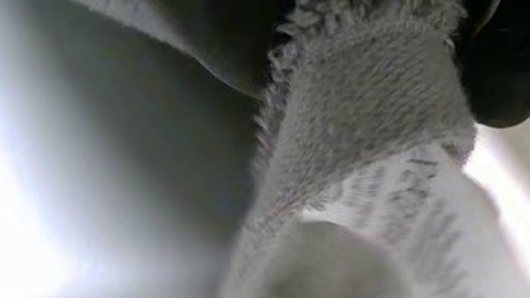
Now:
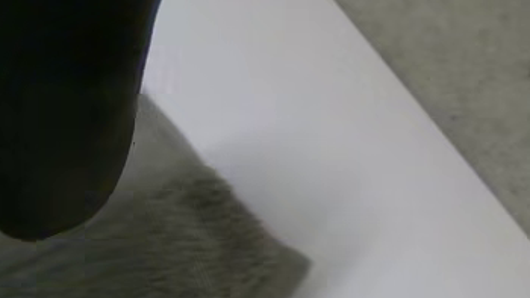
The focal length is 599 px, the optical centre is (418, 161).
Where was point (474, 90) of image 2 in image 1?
out of view
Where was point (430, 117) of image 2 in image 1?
out of view
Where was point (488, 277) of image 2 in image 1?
out of view
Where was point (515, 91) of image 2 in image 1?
out of view
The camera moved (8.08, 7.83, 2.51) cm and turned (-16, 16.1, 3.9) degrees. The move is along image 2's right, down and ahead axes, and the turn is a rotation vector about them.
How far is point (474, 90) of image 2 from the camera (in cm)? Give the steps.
Same point in image 1: out of view, so can't triangulate
Depth: about 58.0 cm
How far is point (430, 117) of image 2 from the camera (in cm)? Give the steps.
Same point in image 1: out of view, so can't triangulate
Depth: about 59.8 cm
